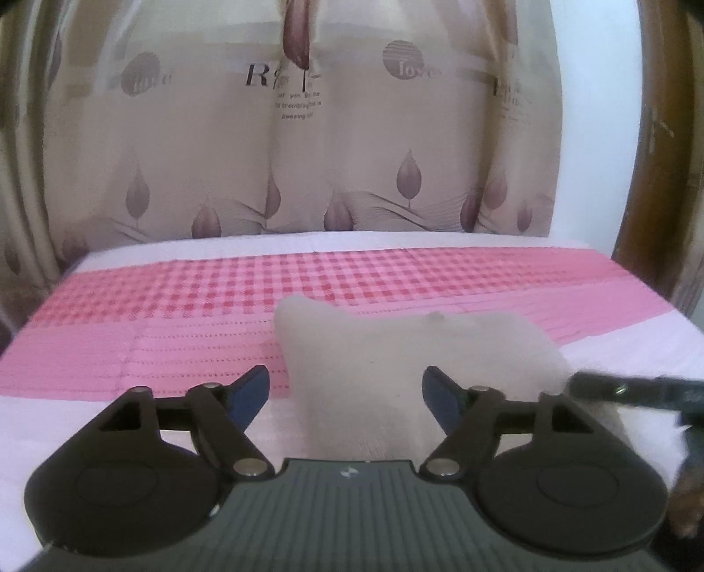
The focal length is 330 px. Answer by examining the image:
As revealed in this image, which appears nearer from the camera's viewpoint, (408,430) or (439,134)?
(408,430)

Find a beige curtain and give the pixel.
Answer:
[308,132]

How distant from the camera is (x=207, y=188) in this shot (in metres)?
0.507

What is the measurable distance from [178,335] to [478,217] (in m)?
0.608

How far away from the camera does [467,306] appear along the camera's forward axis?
0.388 meters

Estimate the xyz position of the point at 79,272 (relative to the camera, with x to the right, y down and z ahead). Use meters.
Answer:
(-0.487, -0.032, 0.436)

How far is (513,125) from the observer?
52.3 cm

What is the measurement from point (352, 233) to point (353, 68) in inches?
11.77

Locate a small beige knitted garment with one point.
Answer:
(395, 351)

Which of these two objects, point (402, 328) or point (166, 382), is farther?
point (402, 328)

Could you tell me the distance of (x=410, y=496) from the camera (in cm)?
5.1

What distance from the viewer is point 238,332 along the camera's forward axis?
33.5cm

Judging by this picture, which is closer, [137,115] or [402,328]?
[402,328]

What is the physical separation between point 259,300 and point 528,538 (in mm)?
382

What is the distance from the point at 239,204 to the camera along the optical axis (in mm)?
535

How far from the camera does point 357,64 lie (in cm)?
44.7

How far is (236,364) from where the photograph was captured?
0.961ft

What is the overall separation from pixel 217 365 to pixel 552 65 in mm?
807

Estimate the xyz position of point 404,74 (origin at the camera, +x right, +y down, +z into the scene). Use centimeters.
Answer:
(9.7, -37.6, 47.2)
